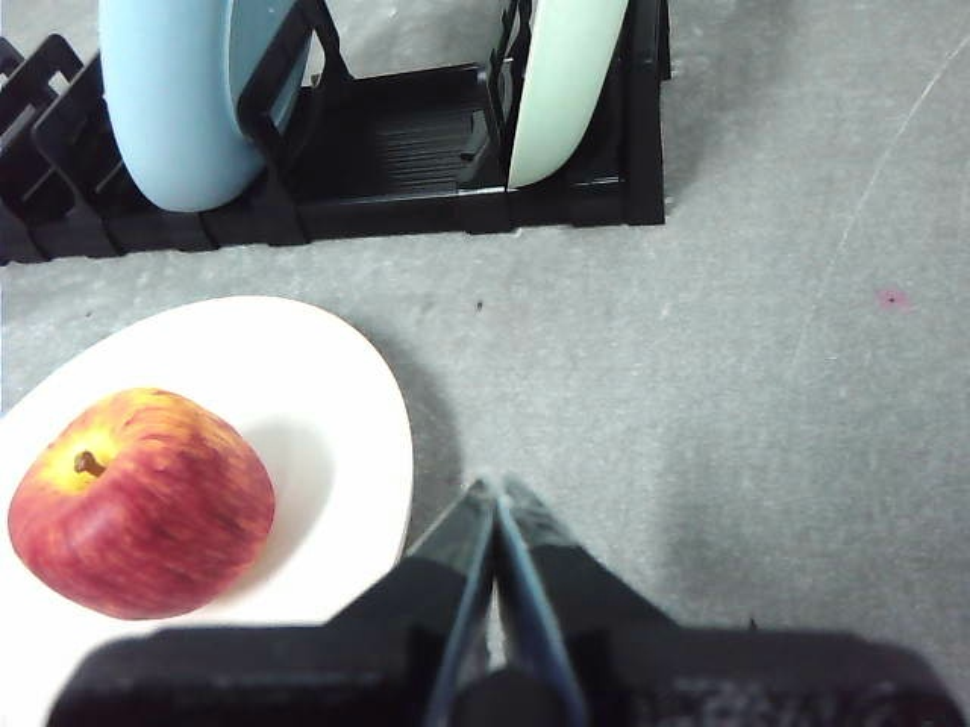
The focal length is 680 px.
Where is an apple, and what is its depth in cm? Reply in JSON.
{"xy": [140, 503], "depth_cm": 19.9}
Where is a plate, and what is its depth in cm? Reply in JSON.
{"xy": [326, 409], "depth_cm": 28.2}
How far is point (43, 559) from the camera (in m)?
0.197
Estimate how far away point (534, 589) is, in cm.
8.9
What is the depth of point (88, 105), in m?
0.361
